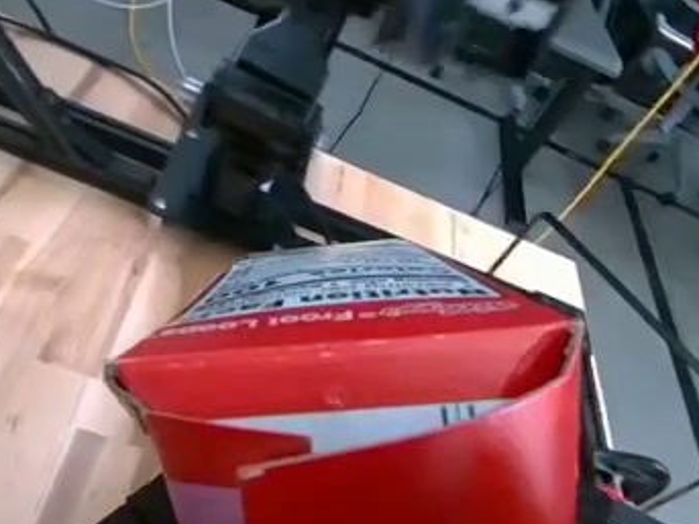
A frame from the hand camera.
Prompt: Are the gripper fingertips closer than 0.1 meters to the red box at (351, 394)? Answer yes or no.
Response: Yes.

